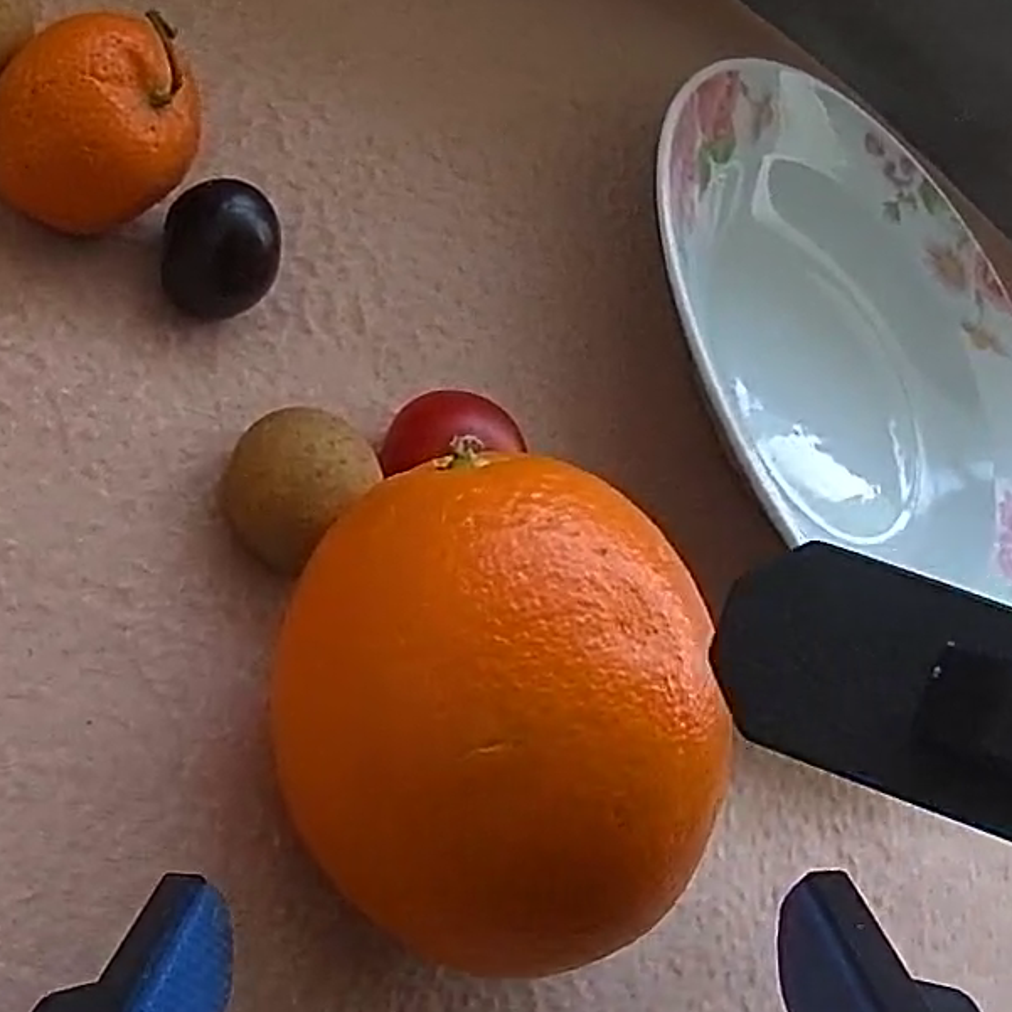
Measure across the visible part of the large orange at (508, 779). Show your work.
Real size ≈ 7.0 cm
Edges: (448, 461), (546, 973)
Size in the image = √((546 - 448)² + (973 - 461)²) = 521 px
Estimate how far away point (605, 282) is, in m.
0.233
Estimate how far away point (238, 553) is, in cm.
16.3
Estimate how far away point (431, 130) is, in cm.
21.0
